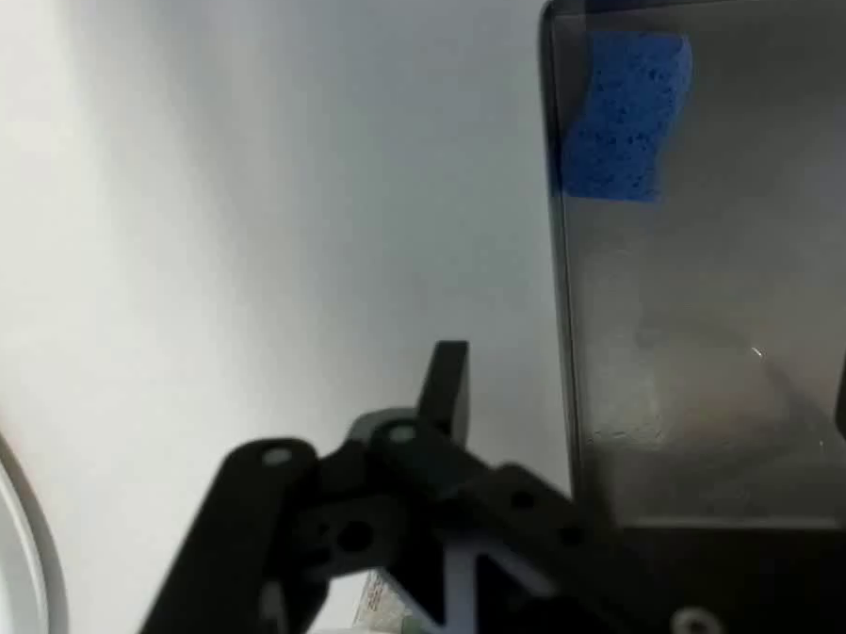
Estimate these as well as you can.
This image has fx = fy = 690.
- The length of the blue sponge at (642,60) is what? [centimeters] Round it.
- The true length of the blue sponge at (642,60), not its pixel size, is 8 centimeters.
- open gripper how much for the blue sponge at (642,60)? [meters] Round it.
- Side to side, the width of the blue sponge at (642,60) is about 0.04 meters.
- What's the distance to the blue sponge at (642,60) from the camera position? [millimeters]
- The depth of the blue sponge at (642,60) is 313 millimeters.
